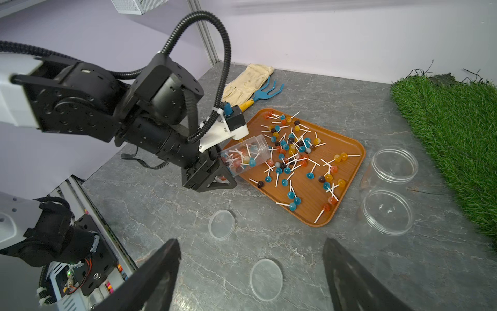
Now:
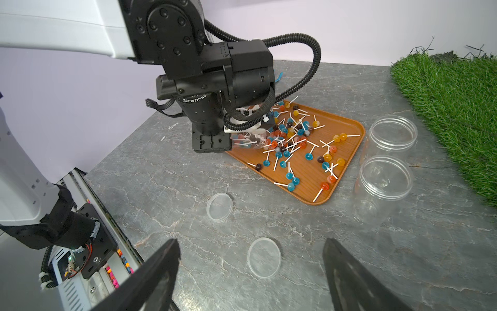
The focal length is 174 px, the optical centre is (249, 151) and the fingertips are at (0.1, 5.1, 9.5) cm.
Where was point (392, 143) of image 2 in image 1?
[393, 176]
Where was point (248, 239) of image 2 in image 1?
[250, 260]
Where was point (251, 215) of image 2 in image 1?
[253, 234]
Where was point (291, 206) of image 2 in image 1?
[292, 226]
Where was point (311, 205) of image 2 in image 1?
[312, 226]
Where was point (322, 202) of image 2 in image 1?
[323, 224]
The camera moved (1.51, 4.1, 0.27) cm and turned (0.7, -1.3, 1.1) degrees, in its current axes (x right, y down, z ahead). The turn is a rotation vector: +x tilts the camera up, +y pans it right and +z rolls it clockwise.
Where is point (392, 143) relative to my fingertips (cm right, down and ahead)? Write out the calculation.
Same point in image 1: (393, 176)
Lens distortion: small, but non-square pixels can throw off triangulation
Depth by eye ~ 23.5 cm
Right of the camera ~ 19.2 cm
Down from the camera ~ -0.9 cm
From the fingertips = (right, down, depth) - fingertips = (19.2, -0.9, 23.5) - (0.1, 5.1, 9.5) = (19.1, -6.0, 14.0) cm
Between the fingers? no
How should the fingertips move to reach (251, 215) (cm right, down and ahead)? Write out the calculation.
Same point in image 1: (253, 234)
Lens distortion: small, but non-square pixels can throw off triangulation
Depth by eye ~ 34.3 cm
Right of the camera ~ 0.4 cm
Down from the camera ~ 11.7 cm
From the fingertips = (right, down, depth) - fingertips = (0.4, 11.7, 34.3) - (0.1, 5.1, 9.5) = (0.3, 6.6, 24.8) cm
Between the fingers? no
